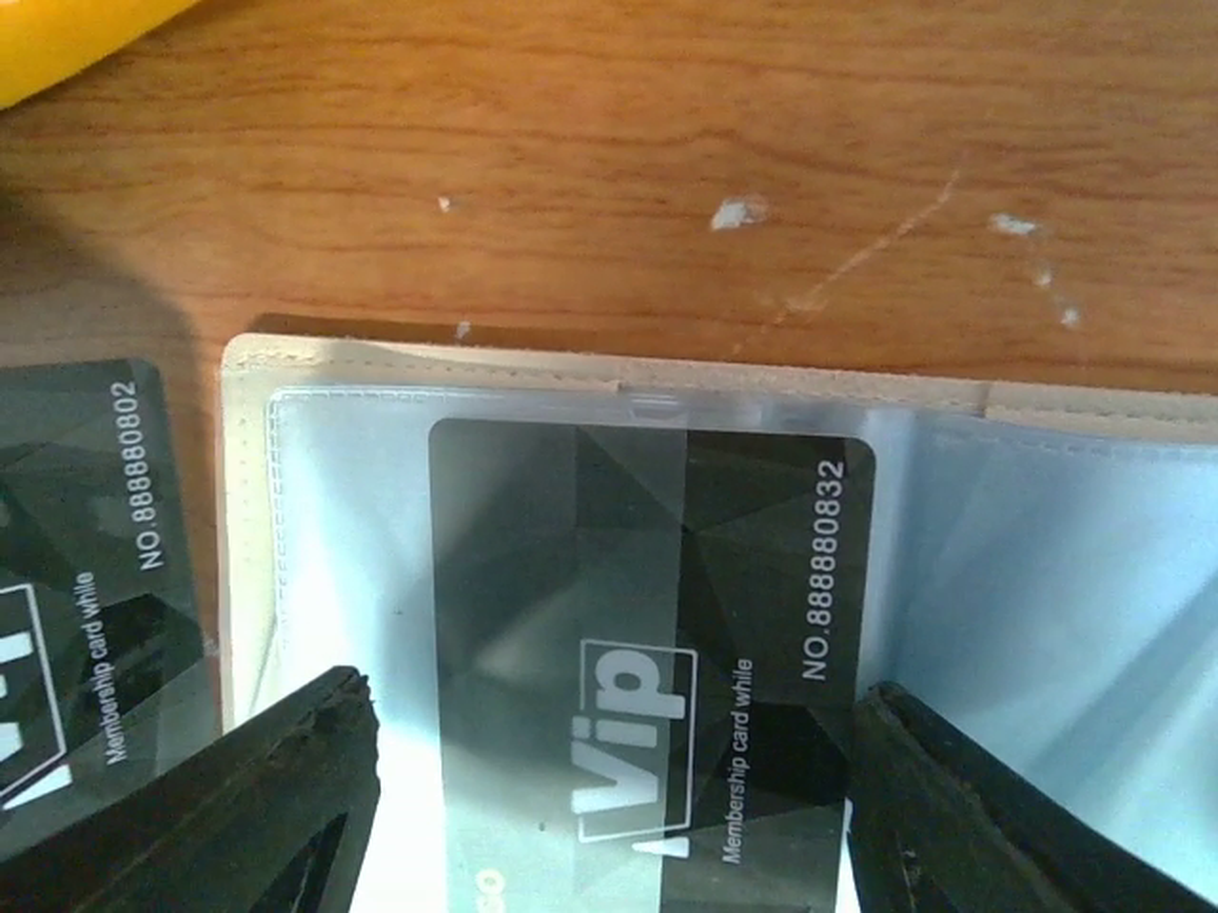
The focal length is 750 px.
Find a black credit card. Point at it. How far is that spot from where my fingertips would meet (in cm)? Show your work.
Where the fingertips would meet: pixel (619, 706), depth ≈ 9.6 cm
Black credit card: pixel (649, 588), depth ≈ 9.4 cm
Ahead = object depth - fingertip depth = 9.4 - 9.6 = -0.2 cm
Right of the fingertips ≈ 0.4 cm
Down from the fingertips ≈ -1.5 cm
Distance = √(ahead² + right² + down²) = √((-0.2)² + 0.4² + (-1.5)²) = 1.6 cm
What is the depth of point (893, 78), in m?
0.084
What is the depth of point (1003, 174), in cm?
8.3
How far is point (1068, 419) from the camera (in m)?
0.085
